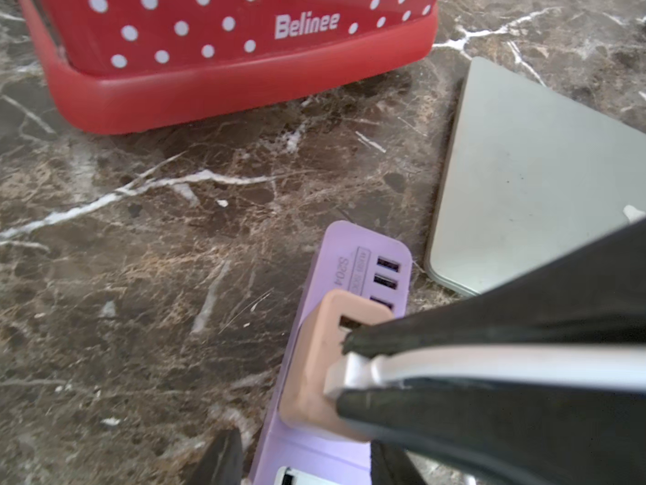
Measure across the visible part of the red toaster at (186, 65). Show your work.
True size ~ 23.5 cm
Endpoints: (41, 65), (405, 65)
Apparent size = 405 - 41 = 364 px
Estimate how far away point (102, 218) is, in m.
0.175
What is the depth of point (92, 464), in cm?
13.5
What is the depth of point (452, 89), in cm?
27.0
